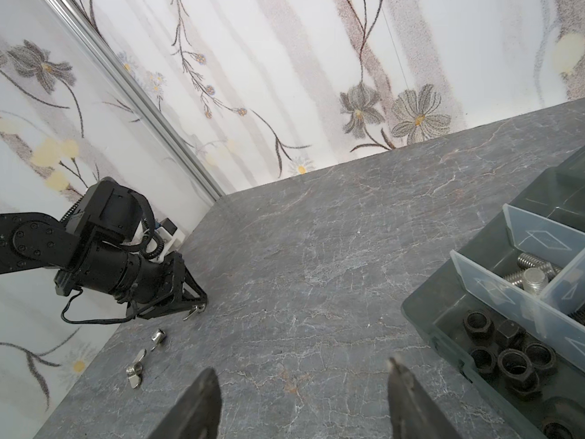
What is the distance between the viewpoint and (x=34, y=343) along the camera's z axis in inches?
23.40

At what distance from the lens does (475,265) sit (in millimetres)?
241

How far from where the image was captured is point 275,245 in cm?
54.1

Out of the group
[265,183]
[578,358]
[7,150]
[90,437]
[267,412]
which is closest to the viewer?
[578,358]

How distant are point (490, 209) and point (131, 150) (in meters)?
0.768

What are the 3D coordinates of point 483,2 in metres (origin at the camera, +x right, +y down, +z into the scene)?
(0.259, -0.276, 0.395)

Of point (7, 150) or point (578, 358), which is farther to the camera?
point (7, 150)

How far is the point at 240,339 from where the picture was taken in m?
0.426

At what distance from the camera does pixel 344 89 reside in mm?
554

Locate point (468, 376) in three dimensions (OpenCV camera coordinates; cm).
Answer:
(12.2, 10.1, 20.7)

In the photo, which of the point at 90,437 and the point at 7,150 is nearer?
the point at 90,437

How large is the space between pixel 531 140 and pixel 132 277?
555 mm

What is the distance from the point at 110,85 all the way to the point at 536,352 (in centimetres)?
89.2

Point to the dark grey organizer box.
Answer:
[418, 312]

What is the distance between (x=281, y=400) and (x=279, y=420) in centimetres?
1.8

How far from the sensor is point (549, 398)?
20.8 centimetres

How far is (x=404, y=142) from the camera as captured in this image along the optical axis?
0.566m

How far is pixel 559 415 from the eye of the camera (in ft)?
0.655
